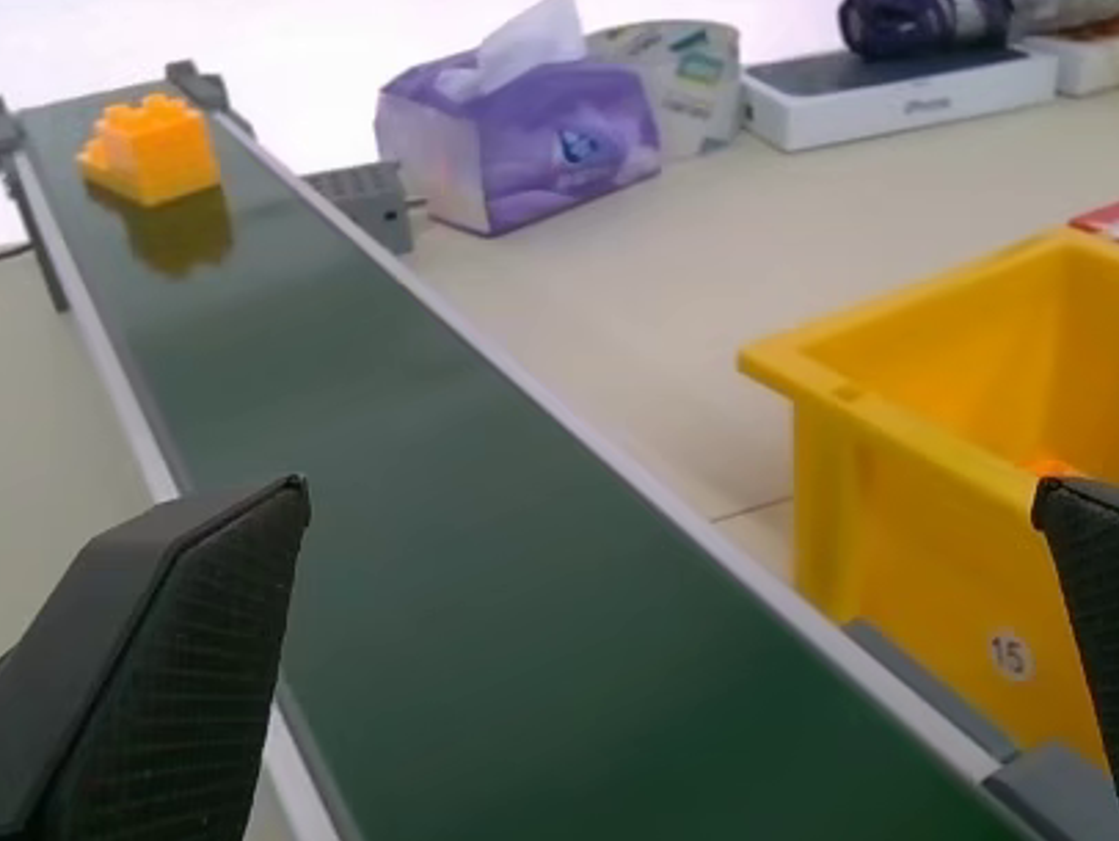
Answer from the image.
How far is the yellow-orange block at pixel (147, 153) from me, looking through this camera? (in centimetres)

Approximately 41.3 cm

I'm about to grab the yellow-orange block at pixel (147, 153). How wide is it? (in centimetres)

Approximately 3.8 cm

